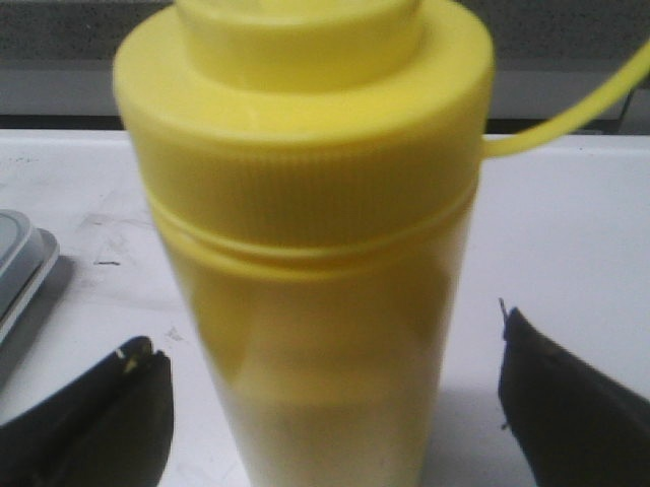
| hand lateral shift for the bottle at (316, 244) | 0.4 cm left. |
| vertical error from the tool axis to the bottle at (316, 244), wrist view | 4.2 cm up. |
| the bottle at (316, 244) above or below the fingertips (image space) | Above. |
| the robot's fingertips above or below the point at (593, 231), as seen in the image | Below. |
